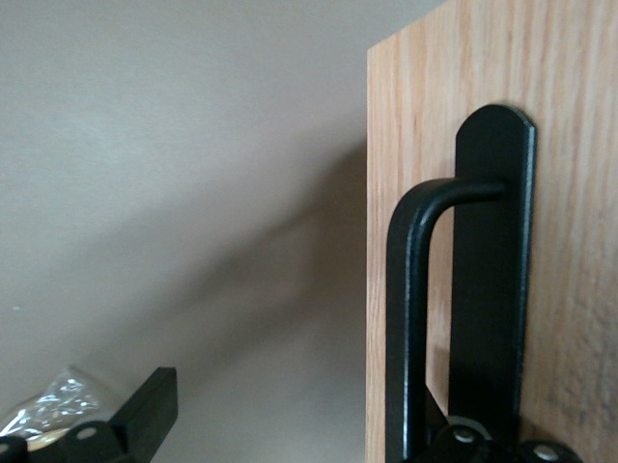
(1) How far is the spot at pixel x=291, y=25 from where the picture was taken?
Options: 7.4 cm | 31.2 cm | 12.0 cm | 19.3 cm
Solution: 31.2 cm
(2) Depth estimate for the spot at pixel x=593, y=345, please.
Options: 8.9 cm | 6.2 cm | 4.4 cm
Solution: 8.9 cm
(3) Guess how far the spot at pixel x=393, y=179 is from the lens.
Options: 9.2 cm | 16.1 cm
Solution: 16.1 cm
(4) Is the spot at pixel x=209, y=133 at a shallower depth than the spot at pixel x=581, y=290?
Options: Yes | No
Solution: No
(5) Not the pixel distance, the real one: how far is the spot at pixel x=593, y=345 from the spot at pixel x=393, y=179?
Options: 9.3 cm | 5.1 cm | 17.1 cm | 2.8 cm
Solution: 9.3 cm
(6) What's the 3D distance the spot at pixel x=526, y=346 to the spot at pixel x=581, y=290?
Options: 2.4 cm | 10.1 cm | 4.9 cm
Solution: 2.4 cm
(7) How far off is the spot at pixel x=526, y=346 from whoever took this picture?
Options: 6.4 cm | 27.7 cm | 10.5 cm | 17.0 cm
Solution: 10.5 cm
